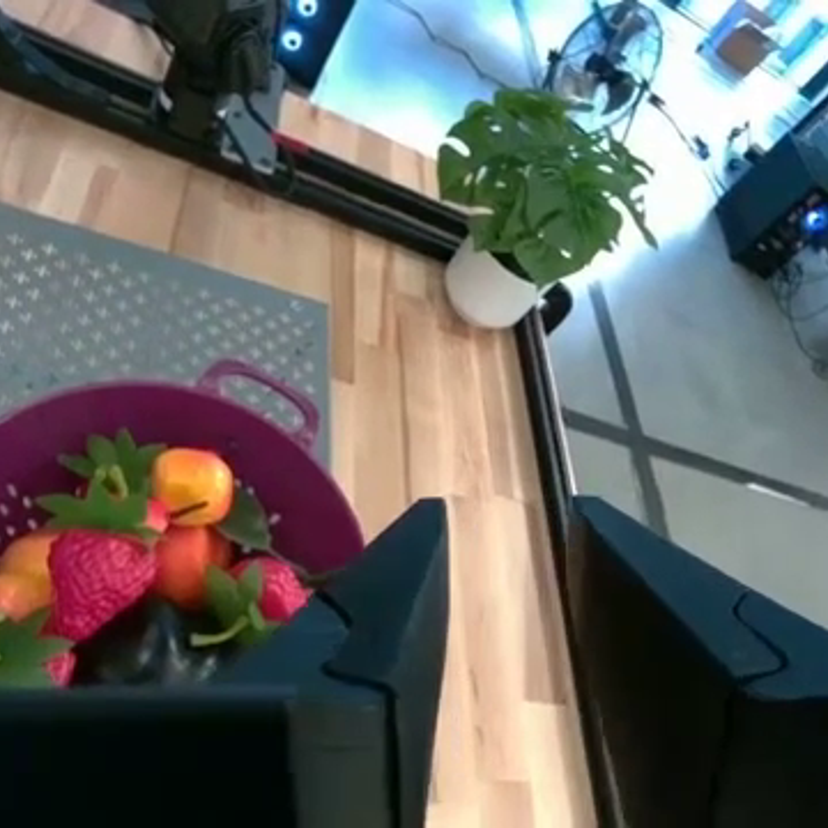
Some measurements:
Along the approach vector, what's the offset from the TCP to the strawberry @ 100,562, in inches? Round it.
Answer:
4 inches
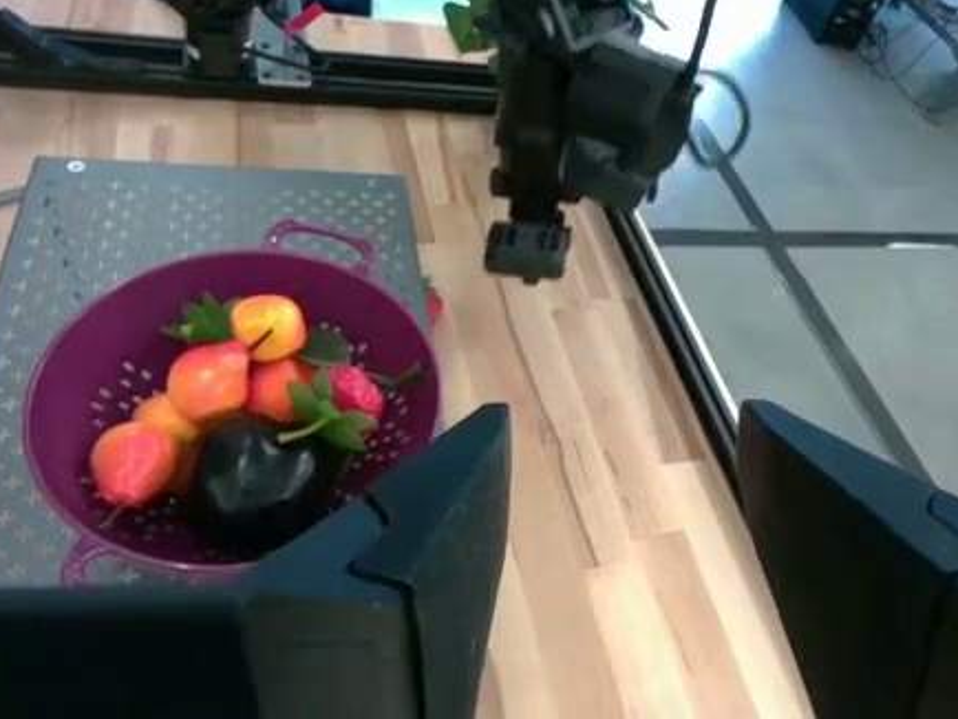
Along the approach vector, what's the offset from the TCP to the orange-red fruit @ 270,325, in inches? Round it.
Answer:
7 inches
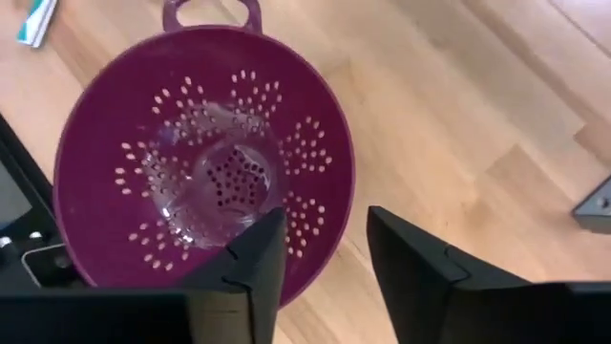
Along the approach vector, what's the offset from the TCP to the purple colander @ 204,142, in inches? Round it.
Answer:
4 inches
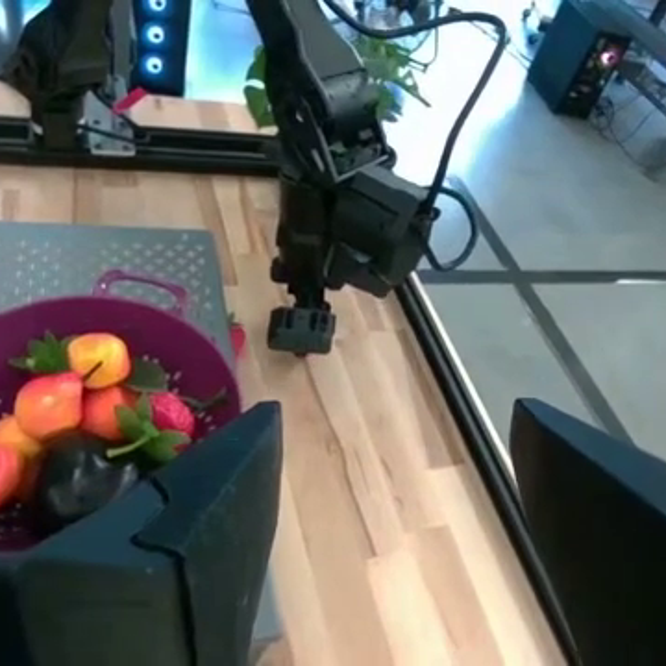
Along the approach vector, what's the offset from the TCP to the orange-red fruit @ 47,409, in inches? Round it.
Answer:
6 inches
